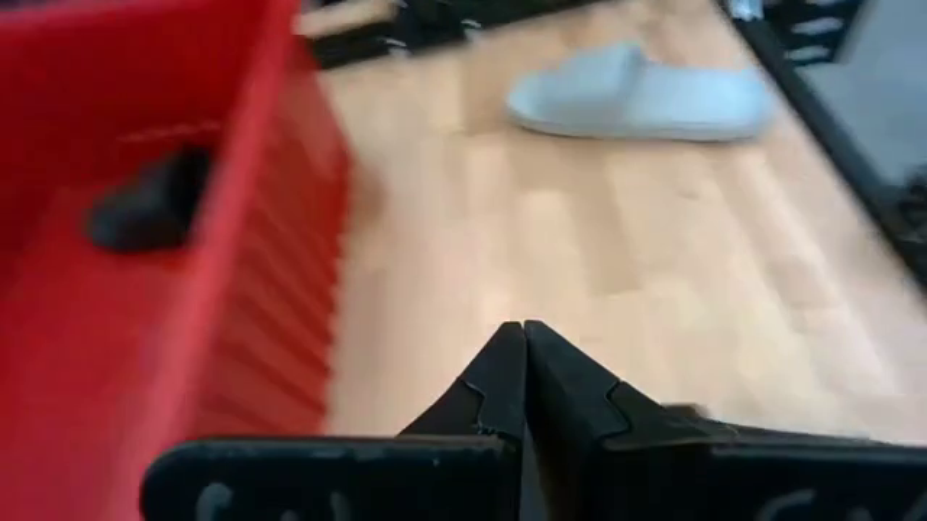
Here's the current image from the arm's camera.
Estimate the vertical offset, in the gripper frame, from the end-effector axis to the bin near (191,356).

It's 5.6cm down.

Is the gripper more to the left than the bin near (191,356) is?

No.

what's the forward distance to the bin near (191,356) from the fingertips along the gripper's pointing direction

The bin near (191,356): 8.7cm.

